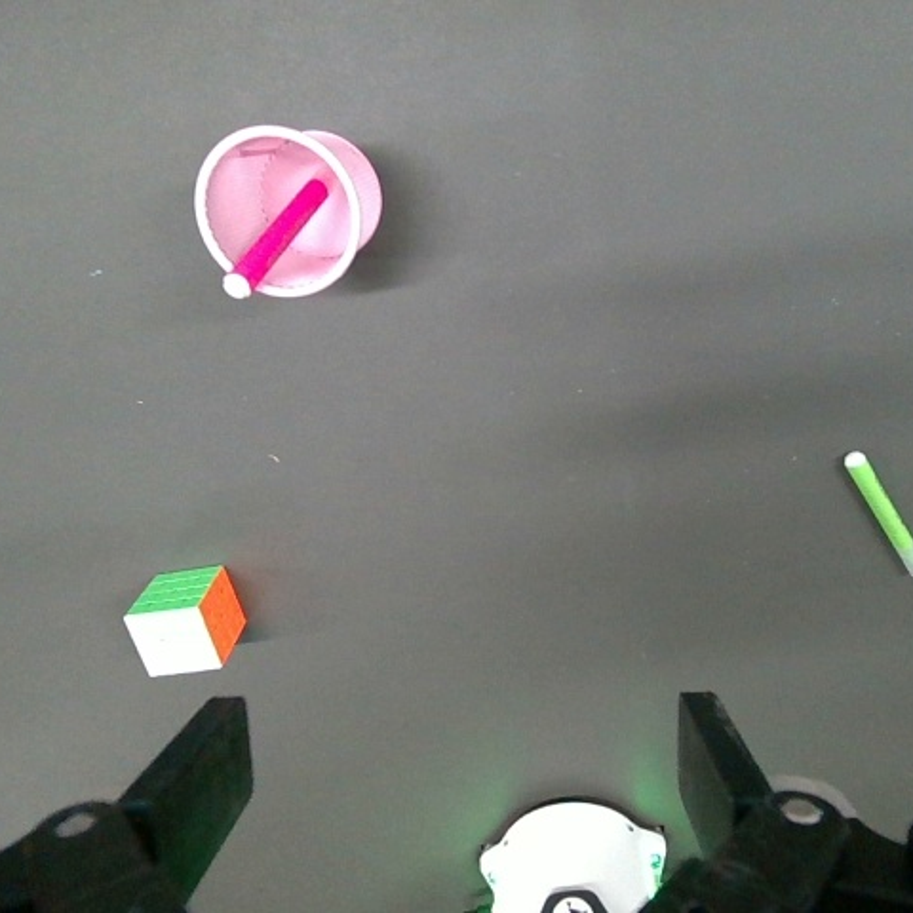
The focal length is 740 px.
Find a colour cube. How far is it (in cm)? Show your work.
Pixel: (185, 621)
Endpoints: (178, 570), (193, 672)
Size in the image = sqrt((193 - 178)**2 + (672 - 570)**2) = 103 px
Physical size ~ 8.4 cm
Depth = focal length * physical size / size in the image = 740 * 8.4 / 103 = 60.3 cm
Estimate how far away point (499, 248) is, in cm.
50.4
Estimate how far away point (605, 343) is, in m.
0.53
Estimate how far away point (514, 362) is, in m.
0.54
